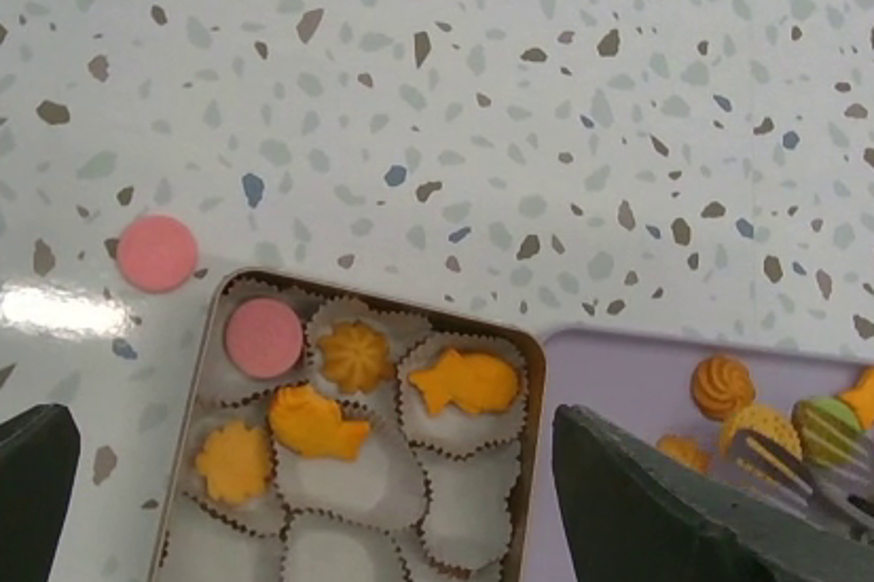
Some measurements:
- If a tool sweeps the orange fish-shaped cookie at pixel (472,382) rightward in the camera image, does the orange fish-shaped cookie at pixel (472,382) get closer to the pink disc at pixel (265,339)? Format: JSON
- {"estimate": "no"}
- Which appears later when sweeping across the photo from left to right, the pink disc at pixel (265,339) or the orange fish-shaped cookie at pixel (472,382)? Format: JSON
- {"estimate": "the orange fish-shaped cookie"}
